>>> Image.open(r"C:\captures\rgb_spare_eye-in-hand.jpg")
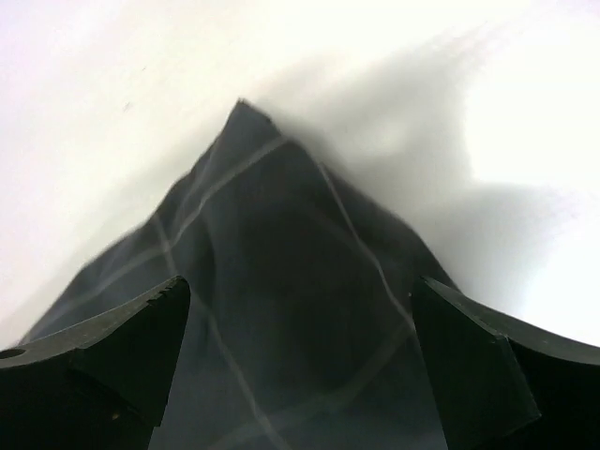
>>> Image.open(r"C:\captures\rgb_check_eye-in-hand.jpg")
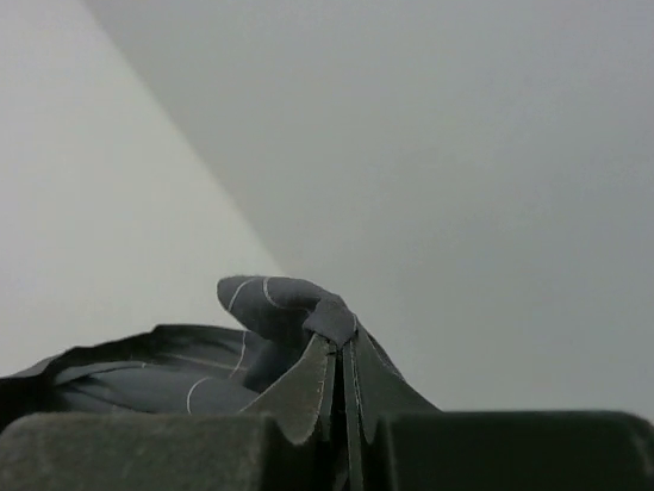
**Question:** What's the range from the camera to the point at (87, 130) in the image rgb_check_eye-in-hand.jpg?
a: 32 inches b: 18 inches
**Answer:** a: 32 inches

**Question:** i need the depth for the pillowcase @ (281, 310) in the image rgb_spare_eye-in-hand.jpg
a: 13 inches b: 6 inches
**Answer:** b: 6 inches

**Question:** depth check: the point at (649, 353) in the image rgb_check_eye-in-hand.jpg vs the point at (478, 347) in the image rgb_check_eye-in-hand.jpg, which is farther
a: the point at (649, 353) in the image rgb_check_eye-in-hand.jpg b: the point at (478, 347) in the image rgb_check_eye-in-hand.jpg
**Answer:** b: the point at (478, 347) in the image rgb_check_eye-in-hand.jpg

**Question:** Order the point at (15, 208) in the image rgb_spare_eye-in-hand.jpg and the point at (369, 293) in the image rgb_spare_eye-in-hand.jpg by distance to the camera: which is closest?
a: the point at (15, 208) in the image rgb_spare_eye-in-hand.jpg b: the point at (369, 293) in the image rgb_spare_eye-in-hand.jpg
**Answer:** b: the point at (369, 293) in the image rgb_spare_eye-in-hand.jpg

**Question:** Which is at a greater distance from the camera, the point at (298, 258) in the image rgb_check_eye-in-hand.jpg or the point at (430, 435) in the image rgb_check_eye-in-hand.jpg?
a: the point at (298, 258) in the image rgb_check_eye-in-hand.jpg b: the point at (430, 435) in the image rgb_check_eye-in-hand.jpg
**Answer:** a: the point at (298, 258) in the image rgb_check_eye-in-hand.jpg

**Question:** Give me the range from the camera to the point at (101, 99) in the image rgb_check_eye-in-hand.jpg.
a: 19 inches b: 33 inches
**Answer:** b: 33 inches

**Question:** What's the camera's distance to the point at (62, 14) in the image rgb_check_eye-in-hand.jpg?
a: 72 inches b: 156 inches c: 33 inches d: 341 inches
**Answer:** c: 33 inches

